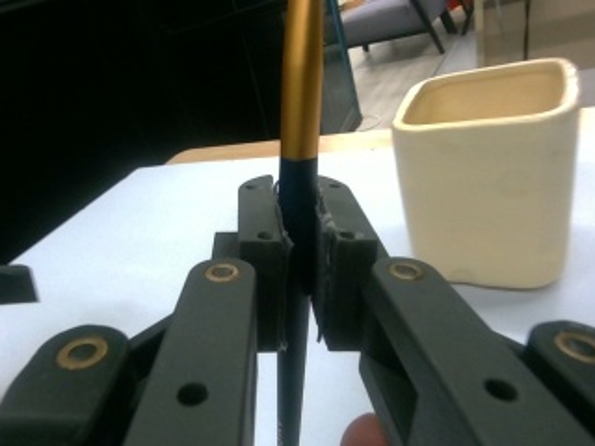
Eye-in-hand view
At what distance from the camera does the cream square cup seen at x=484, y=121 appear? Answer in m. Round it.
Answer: 0.19
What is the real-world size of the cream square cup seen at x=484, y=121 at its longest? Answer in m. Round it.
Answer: 0.13
